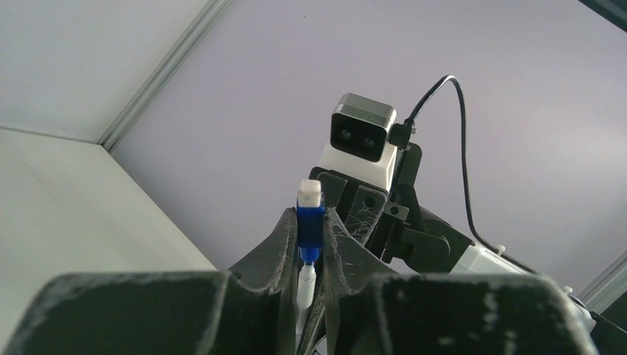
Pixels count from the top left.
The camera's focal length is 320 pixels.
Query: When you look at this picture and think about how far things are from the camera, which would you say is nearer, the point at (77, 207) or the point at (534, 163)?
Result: the point at (77, 207)
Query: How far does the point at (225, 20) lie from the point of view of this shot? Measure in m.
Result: 0.767 m
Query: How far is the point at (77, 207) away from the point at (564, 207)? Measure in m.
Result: 0.908 m
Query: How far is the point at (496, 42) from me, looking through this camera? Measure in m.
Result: 0.654 m
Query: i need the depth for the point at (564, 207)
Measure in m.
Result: 0.625 m
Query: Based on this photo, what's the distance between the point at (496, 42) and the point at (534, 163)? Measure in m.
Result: 0.261 m
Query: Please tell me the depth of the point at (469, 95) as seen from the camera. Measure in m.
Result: 0.663 m
